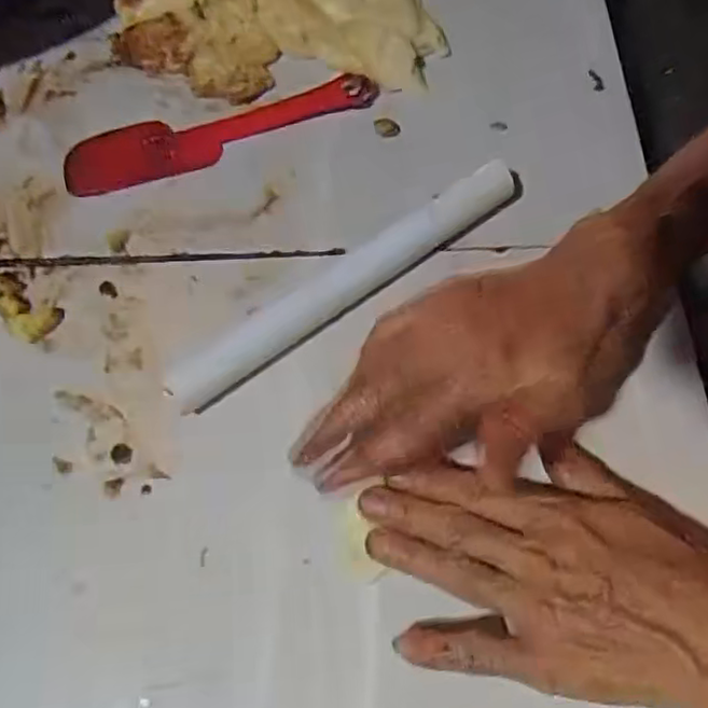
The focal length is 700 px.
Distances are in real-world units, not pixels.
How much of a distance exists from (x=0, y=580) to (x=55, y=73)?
33.1cm

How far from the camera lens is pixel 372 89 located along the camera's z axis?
0.47 meters

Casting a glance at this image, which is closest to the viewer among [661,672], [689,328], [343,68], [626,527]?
[661,672]

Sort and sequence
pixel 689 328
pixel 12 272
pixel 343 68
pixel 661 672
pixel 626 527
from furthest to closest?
pixel 343 68
pixel 12 272
pixel 689 328
pixel 626 527
pixel 661 672

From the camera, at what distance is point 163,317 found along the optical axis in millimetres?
417

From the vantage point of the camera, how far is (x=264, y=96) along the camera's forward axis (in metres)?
0.49

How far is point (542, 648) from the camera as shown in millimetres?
296

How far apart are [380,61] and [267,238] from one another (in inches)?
6.02

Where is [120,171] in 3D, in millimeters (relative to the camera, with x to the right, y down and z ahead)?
(-150, -118, 458)

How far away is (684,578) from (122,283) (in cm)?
33.4

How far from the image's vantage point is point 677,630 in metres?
0.27

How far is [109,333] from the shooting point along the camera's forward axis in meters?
0.41

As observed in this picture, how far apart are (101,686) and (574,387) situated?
0.30m

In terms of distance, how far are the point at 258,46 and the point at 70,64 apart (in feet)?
0.43

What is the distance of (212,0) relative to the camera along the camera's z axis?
0.49 metres

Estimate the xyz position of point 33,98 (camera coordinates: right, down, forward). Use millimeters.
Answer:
(-219, -177, 490)

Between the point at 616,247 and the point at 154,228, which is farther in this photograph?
the point at 154,228

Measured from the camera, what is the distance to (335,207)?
1.433 feet

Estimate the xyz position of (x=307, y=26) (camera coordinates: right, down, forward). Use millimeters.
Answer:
(-33, -234, 488)

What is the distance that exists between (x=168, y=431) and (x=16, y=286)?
0.14 meters

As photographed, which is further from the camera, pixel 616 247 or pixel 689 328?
pixel 689 328

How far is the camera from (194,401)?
389 millimetres

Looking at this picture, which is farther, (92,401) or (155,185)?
(155,185)
